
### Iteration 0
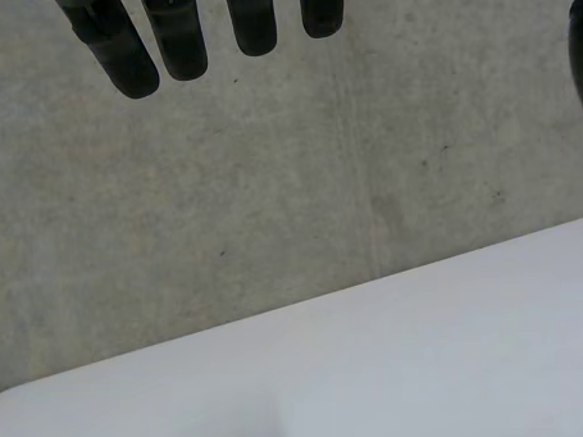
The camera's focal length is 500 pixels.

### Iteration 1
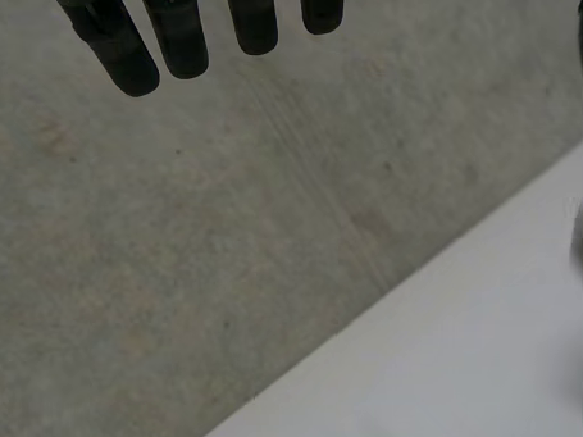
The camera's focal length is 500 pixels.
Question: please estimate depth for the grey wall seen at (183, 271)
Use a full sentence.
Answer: In camera coordinates, the grey wall seen at (183, 271) has a depth of 64.8 cm.

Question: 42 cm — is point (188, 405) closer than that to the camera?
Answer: No.

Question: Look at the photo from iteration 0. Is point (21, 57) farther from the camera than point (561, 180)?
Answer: No.

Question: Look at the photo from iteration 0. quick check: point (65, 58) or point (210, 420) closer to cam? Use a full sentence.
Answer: Between point (65, 58) and point (210, 420), the one that comes first in depth is point (210, 420).

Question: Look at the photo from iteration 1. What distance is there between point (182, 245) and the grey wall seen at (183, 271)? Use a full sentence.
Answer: As the crow flies, point (182, 245) to the grey wall seen at (183, 271) is 3.2 cm.

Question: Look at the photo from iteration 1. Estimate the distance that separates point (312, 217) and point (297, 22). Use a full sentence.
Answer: The 3D distance between point (312, 217) and point (297, 22) comes to 26.6 cm.

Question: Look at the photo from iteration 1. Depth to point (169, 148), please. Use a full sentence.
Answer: The depth of point (169, 148) is 64.7 cm.

